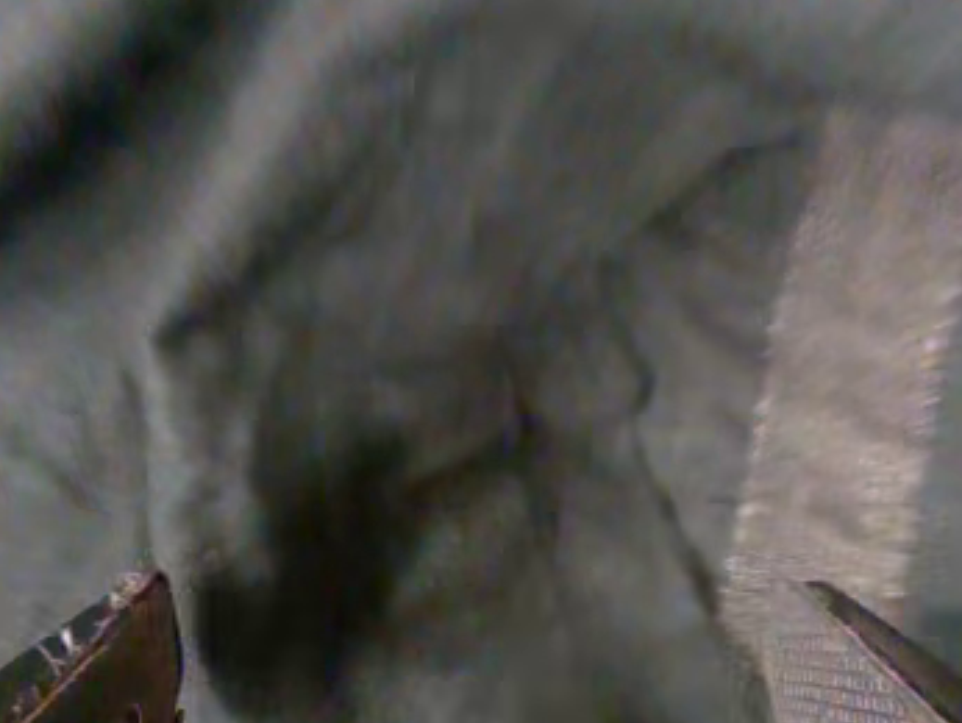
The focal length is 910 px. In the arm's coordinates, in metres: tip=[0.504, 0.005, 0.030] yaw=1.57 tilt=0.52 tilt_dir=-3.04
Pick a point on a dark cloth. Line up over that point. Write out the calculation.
Dark cloth: at (215, 134)
Going straight down, the gripper lands at: (509, 548)
Error right in the image ≈ -0.047 m
Error up in the image ≈ 0.064 m
Image right, in the arm's axes = (cos(yaw), sin(yaw)) = (cos(1.57), sin(1.57)) = (0.001, 1.000)
Image up, in the arm's axes = (-sin(yaw), cos(yaw)) = (-1.000, 0.001)
Move = error right · image right + error up · image up = -0.047 · (0.001, 1.000) + 0.064 · (-1.000, 0.001) = (-0.064, -0.047) m
Target = tip + move = (0.504, 0.005) + (-0.064, -0.047) = (0.440, -0.042) m
Length of the move = √((-0.064)² + (-0.047)²) = 0.079 m
Lined up already (within 0.02 m)? 0.079 ≥ 0.02, so no
